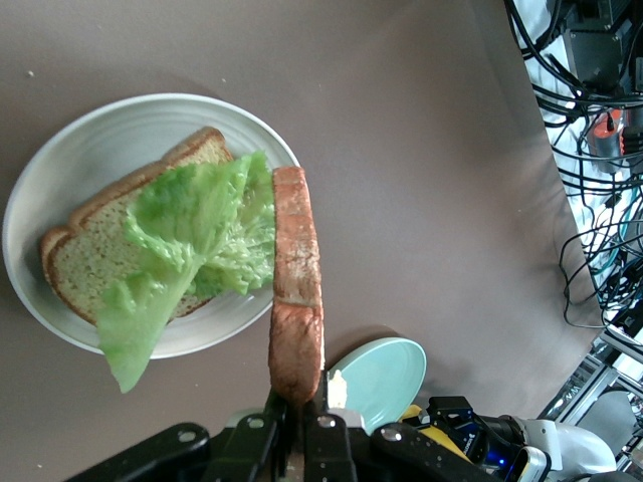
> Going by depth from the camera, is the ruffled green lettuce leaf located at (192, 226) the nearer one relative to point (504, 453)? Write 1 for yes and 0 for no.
1
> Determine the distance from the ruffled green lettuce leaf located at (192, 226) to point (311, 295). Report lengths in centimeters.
15.0 cm
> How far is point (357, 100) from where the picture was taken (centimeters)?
32.5 cm
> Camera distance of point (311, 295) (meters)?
0.131 m
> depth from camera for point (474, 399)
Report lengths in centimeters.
80.0 cm
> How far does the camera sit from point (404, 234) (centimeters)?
43.6 cm
